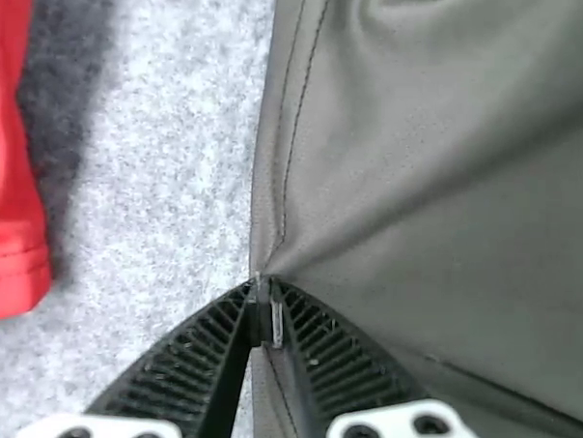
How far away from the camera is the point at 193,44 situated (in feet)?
0.47

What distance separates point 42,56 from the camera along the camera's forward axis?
0.15 m

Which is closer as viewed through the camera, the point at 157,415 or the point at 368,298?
the point at 157,415

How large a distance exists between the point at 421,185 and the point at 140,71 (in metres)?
0.10

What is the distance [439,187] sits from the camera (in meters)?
0.14

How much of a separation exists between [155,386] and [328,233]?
6.9 cm

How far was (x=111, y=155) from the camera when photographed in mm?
148

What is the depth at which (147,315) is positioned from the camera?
0.494 ft

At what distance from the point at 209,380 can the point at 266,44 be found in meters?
0.10

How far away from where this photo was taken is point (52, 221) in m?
0.15

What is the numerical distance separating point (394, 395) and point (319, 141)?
0.08 m

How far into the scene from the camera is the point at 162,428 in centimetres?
7.4

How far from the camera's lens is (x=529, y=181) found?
0.455ft

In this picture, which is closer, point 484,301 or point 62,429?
point 62,429

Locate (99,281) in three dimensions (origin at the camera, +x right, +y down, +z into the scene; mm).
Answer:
(-66, 22, 151)

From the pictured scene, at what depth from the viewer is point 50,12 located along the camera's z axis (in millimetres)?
146

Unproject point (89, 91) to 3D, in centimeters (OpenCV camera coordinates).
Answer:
(-6.8, -4.3, 14.7)

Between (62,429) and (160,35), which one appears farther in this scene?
(160,35)

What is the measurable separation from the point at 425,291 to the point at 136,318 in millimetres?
97

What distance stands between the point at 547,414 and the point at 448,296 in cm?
5.1

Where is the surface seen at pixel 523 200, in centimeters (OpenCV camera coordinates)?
(7.3, -0.6, 13.9)
